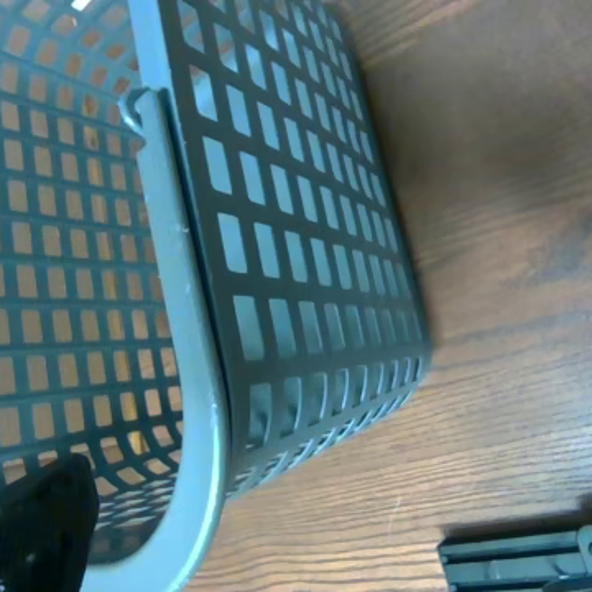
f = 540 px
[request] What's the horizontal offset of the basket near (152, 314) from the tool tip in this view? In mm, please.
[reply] Left 154 millimeters
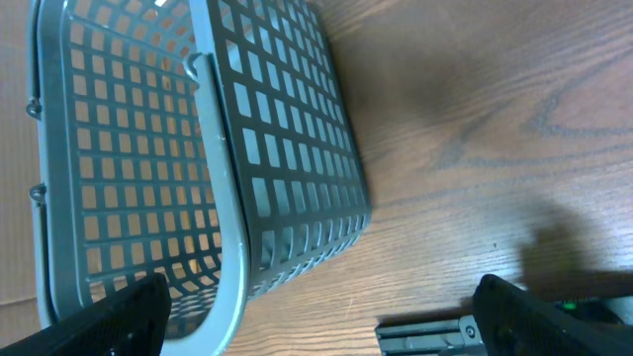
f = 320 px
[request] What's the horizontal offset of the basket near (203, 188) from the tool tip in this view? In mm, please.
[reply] Left 152 millimeters
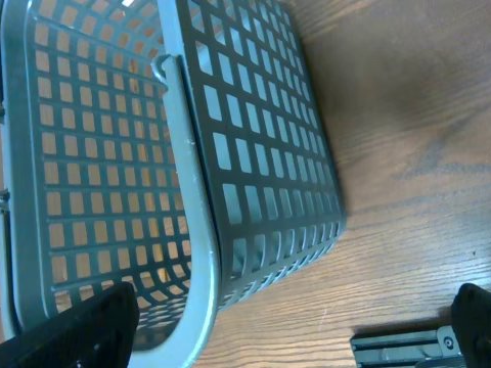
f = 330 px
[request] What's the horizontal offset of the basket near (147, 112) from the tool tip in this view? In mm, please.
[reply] Left 190 millimeters
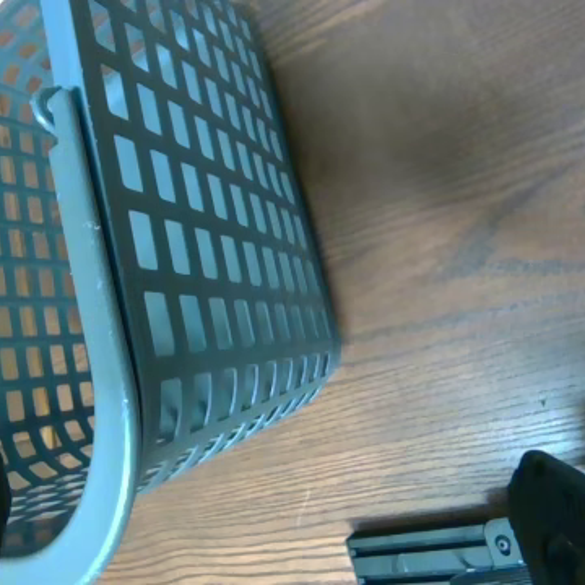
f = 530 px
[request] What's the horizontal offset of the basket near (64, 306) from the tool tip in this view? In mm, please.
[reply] Left 174 millimeters
